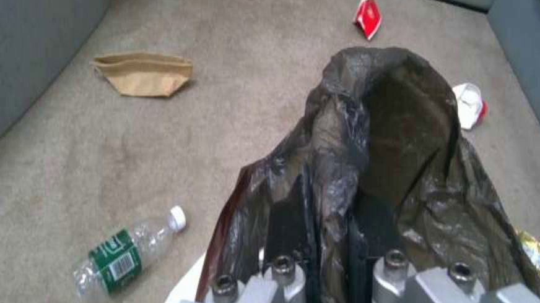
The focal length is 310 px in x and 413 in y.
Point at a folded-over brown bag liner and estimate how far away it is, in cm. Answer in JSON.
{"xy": [139, 73], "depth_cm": 72.7}
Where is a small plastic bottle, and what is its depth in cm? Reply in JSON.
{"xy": [137, 247], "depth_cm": 49.0}
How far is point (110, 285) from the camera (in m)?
0.46
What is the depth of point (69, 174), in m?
0.59
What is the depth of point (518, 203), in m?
0.76
